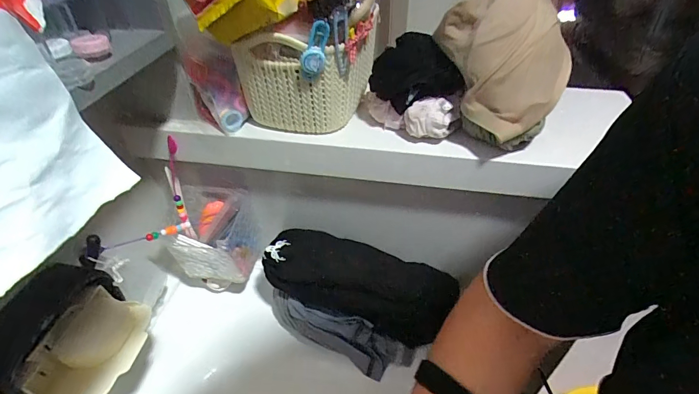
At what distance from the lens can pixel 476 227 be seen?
48.6cm

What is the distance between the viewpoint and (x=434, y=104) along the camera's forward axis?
1.309 ft

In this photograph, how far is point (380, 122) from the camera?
1.459ft

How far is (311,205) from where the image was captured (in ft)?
1.665

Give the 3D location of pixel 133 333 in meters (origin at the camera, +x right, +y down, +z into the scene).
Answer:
(-0.223, 0.140, 0.398)

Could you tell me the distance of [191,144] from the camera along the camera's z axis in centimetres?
44.6

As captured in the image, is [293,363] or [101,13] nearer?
[101,13]

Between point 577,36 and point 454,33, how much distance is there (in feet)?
0.641

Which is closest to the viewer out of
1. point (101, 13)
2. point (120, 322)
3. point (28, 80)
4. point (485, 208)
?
point (28, 80)

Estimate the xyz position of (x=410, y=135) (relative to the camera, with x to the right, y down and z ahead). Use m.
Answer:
(0.066, -0.067, 0.421)

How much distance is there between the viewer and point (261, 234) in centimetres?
56.3

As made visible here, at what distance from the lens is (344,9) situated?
343 millimetres

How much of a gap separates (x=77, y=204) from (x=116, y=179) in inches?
0.88

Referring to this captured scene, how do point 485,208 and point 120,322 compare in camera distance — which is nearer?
point 120,322

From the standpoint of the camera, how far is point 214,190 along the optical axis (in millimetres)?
523

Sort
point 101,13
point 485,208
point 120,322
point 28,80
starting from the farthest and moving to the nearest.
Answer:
point 485,208, point 120,322, point 101,13, point 28,80

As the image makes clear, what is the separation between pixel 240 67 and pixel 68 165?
251mm

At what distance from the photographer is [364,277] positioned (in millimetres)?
499

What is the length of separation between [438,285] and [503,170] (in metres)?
0.189

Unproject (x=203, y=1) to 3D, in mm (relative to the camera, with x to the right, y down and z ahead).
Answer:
(-125, -167, 330)

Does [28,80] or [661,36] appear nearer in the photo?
[28,80]

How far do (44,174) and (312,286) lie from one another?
1.164 ft

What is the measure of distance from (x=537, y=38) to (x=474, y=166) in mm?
130
